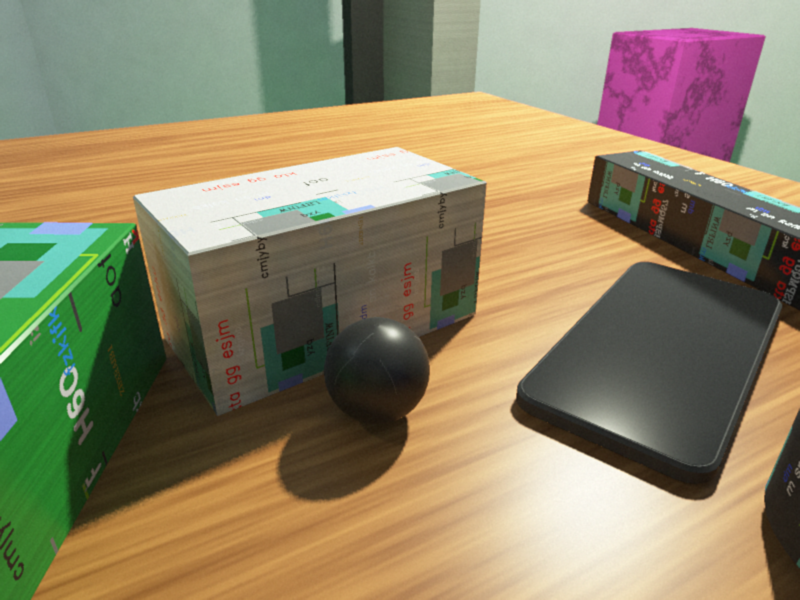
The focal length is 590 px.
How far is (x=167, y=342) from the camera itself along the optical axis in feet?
0.898

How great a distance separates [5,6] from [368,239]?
10.485 ft

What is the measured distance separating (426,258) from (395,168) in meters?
0.049

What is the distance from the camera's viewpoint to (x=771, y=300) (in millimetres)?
297

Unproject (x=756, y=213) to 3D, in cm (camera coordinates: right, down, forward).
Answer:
(19.6, -4.8, 32.6)

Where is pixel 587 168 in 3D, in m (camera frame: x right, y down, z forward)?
(0.164, -0.115, 0.516)

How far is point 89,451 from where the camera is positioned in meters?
0.193

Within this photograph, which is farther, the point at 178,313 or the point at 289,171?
the point at 289,171

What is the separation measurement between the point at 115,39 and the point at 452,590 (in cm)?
302.4

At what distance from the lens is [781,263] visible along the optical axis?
0.308 m

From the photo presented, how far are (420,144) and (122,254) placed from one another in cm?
40.7

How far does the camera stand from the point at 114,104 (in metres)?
2.778

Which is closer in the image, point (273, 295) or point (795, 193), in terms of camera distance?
point (273, 295)

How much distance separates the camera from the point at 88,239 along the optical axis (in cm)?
21.4

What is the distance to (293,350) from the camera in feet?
0.778

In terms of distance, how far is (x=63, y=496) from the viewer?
17.8 centimetres

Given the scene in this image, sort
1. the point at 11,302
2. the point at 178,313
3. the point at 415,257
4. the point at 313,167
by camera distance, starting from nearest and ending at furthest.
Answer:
the point at 11,302 < the point at 178,313 < the point at 415,257 < the point at 313,167
